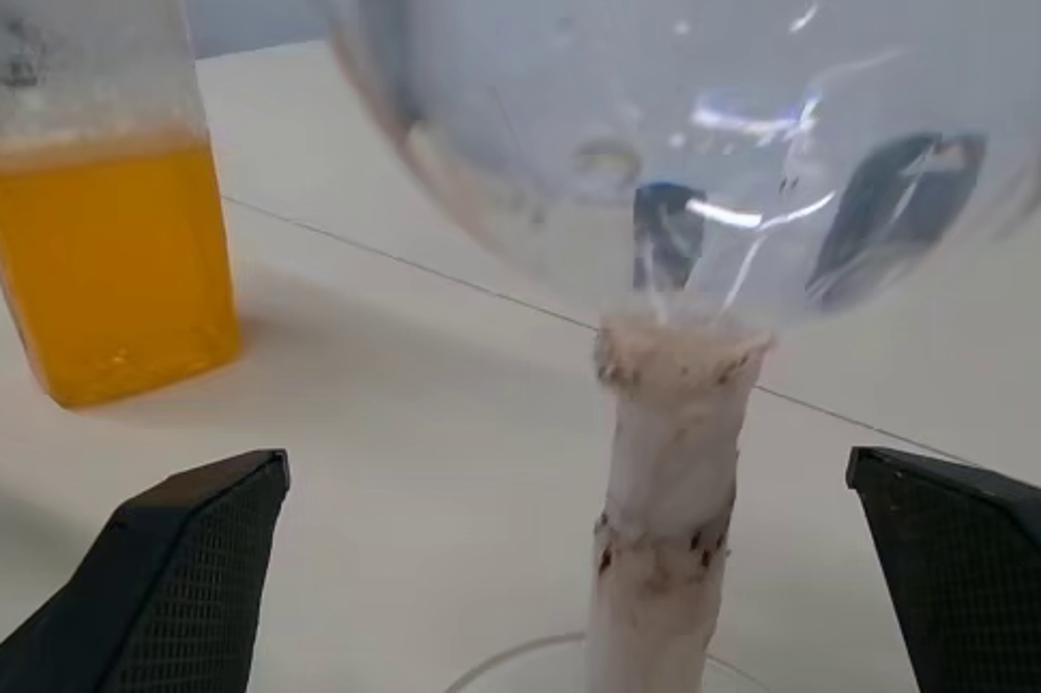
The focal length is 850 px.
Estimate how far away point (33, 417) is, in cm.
22.8
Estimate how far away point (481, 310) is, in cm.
26.9
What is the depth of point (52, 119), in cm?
20.8
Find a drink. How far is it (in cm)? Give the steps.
Pixel: (149, 303)
Endpoints: (89, 144), (125, 393)
Span in the image = √((125 − 89)² + (393 − 144)²) = 252 px
Actual span ≈ 6.7 cm
Distance from the camera = focal length × actual span ÷ span in the image = 850 × 6.7 ÷ 252 = 22.6 cm
